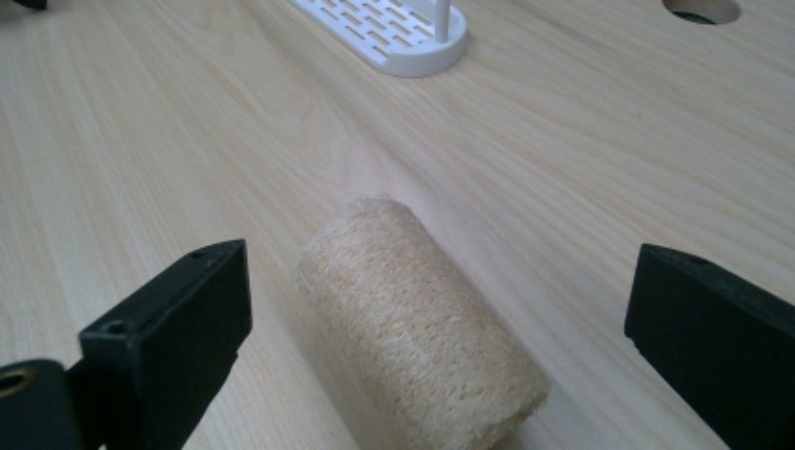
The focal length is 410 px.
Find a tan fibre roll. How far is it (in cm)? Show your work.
Position in the image: (422, 332)
Endpoints: (359, 376), (469, 285)
Apparent size = √((469 - 359)² + (376 - 285)²) = 143 px
Physical size ≈ 4.3 cm
Distance from the camera = focal length · physical size / apparent size = 410 · 4.3 / 143 = 12.3 cm
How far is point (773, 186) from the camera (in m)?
0.197
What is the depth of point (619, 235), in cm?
18.5
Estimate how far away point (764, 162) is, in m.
0.206
